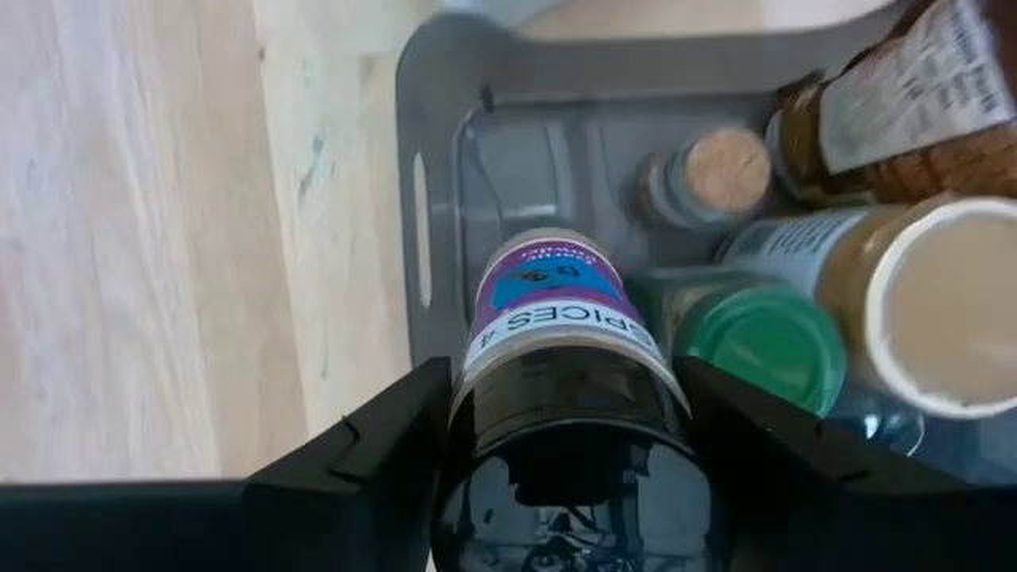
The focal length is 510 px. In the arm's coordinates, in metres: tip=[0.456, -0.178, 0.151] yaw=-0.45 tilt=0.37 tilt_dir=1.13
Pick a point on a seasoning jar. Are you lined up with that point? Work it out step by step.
Seasoning jar: pixel (906, 269)
Where the gripper would land: (562, 376)
Offset right in the picture ≈ 0.091 m
Offset up in the picture ≈ 0.024 m
Picture right, in the arm's axes = (cos(yaw), sin(yaw)) = (cos(-0.45), sin(-0.45)) = (0.900, -0.435)
Picture up, in the arm's axes = (-sin(yaw), cos(yaw)) = (0.435, 0.900)
Move = offset right × picture right + offset up × picture up = 0.091 × (0.900, -0.435) + 0.024 × (0.435, 0.900) = (0.092, -0.018) m
New position = tip + move = (0.456, -0.178) + (0.092, -0.018) = (0.548, -0.196) m
Length of the move = √(0.092² + (-0.018)²) = 0.094 m
Lined up (within 0.02 m)? 0.094 ≥ 0.02, so no
